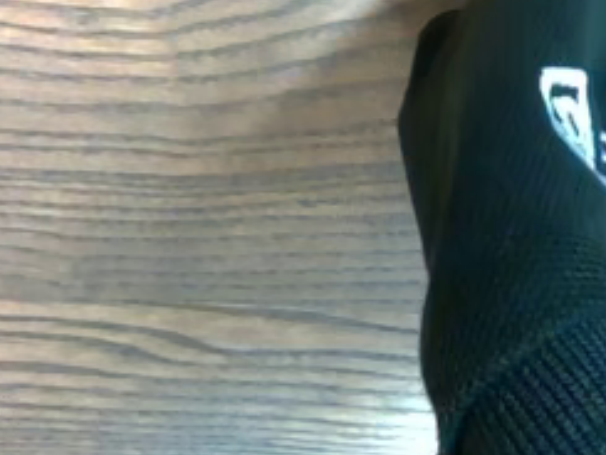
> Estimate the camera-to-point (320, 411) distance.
10.4 inches
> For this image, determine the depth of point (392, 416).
10.3 inches
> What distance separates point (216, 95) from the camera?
9.9 inches
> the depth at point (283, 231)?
10.0 inches
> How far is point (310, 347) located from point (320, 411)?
0.8 inches
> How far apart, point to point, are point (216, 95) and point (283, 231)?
1.8 inches
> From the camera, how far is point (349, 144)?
9.8 inches
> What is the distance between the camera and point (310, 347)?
10.2 inches
